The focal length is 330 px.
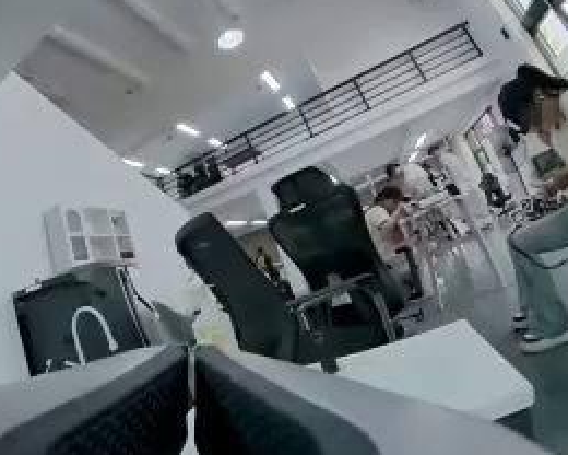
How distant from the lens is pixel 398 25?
5716mm

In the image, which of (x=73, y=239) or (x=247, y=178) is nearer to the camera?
(x=73, y=239)

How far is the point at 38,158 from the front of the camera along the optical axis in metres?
2.586

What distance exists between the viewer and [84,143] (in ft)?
11.136

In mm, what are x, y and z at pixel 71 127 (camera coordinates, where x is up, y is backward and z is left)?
(1175, -3252, 2492)

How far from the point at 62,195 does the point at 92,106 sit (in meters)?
4.459

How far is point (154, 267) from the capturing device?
3807mm

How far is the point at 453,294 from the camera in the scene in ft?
8.851

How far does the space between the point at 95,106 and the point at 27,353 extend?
20.922 feet

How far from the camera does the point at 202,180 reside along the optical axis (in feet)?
23.367

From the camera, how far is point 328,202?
1.495 m

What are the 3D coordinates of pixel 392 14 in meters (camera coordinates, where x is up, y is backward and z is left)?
(3.944, -5.680, -2.250)

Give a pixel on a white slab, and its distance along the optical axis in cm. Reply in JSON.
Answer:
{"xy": [438, 372], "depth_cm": 63.3}

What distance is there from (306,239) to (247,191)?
16.477ft

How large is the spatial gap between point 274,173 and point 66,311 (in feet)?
17.459

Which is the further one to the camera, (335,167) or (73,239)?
(335,167)

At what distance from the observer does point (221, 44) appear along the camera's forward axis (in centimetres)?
545.9
